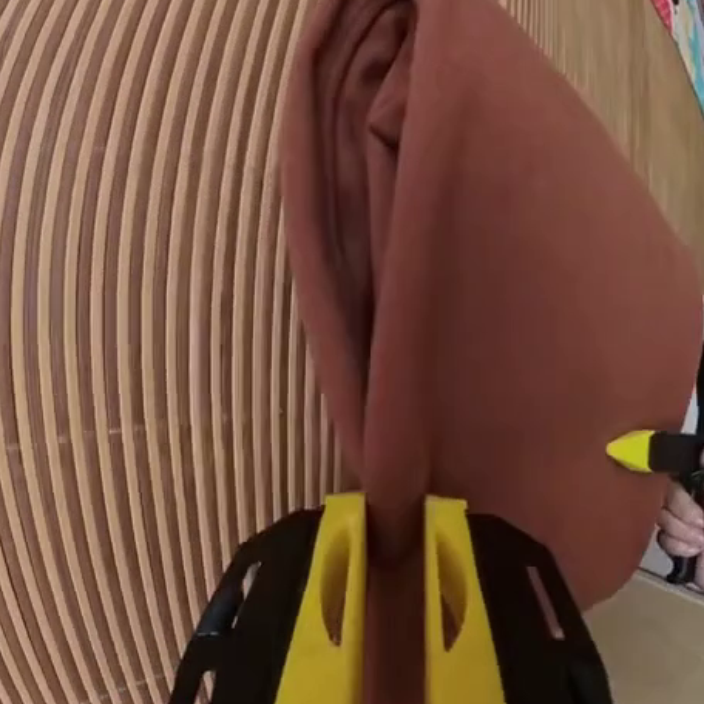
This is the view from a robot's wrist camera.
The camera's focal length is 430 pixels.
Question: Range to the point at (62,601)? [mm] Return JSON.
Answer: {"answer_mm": 116}

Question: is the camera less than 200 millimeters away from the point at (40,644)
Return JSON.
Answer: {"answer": true}

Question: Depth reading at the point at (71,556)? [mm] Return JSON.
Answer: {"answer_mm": 120}

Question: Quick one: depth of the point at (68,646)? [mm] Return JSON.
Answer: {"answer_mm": 114}

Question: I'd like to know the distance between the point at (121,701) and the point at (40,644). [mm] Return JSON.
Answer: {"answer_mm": 43}

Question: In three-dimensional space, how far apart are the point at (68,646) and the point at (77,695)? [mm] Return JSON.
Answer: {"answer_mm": 24}

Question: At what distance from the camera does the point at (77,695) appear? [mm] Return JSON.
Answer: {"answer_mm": 112}

